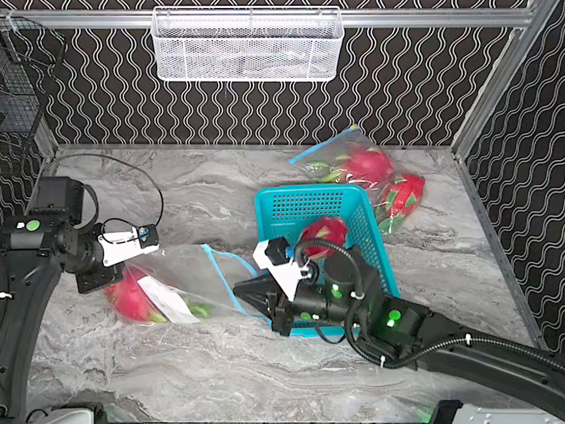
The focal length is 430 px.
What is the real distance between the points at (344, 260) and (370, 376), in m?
0.459
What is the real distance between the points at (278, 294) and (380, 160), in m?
0.589
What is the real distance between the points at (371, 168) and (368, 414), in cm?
55.8
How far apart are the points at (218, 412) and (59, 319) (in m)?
0.386
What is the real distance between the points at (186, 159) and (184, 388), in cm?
60.3
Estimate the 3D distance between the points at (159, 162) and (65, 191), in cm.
60.1
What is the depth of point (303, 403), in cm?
81.2
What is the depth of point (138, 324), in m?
0.898
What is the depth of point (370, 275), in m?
0.561
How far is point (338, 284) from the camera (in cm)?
55.7
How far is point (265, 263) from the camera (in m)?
0.617
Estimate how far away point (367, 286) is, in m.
0.545
